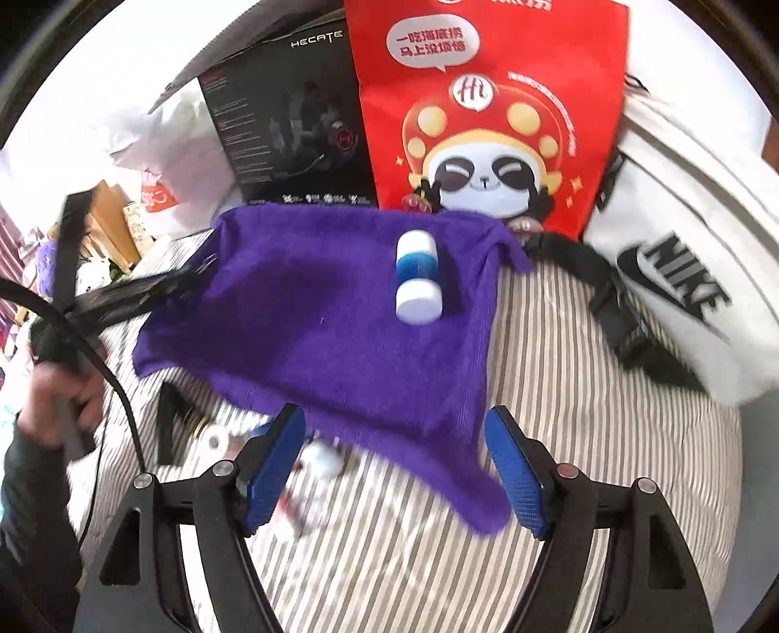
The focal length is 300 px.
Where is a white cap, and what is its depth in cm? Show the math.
Pixel: (417, 300)
Endpoints: (396, 301), (441, 301)
Span in pixels = 441 − 396 = 45 px
Actual span ≈ 3.4 cm
Distance = focal length × actual span ÷ span in pixels = 300 × 3.4 ÷ 45 = 22.7 cm
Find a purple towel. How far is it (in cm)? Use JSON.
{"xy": [293, 319], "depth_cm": 26.1}
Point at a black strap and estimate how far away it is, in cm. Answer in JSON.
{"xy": [631, 339], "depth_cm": 18.8}
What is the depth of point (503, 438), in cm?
9.5
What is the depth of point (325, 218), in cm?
30.0
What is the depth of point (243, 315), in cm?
27.1
